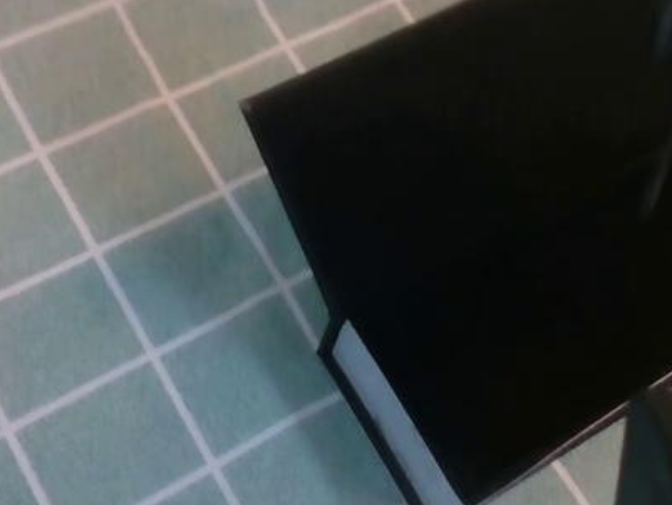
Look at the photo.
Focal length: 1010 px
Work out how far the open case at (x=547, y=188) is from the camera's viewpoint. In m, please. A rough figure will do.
Along the camera's viewing axis, the open case at (x=547, y=188) is 0.30m out.
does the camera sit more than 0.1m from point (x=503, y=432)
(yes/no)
Yes
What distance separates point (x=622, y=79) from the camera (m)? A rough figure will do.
Seen from the camera, point (x=622, y=79) lies at a depth of 0.31m.
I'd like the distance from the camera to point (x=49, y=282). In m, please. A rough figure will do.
Relative to the camera, point (x=49, y=282) sits at a depth of 0.33m.
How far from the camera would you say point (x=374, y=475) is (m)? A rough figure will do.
Relative to the camera, point (x=374, y=475) sits at a depth of 0.31m.
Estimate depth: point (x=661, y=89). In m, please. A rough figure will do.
In camera coordinates, point (x=661, y=89) has a depth of 0.31m.
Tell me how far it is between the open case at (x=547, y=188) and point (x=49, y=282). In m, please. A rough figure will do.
Going straight from the open case at (x=547, y=188) to point (x=49, y=282) covers 0.16m.
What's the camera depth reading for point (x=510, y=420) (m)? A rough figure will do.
From the viewpoint of this photo, point (x=510, y=420) is 0.28m away.
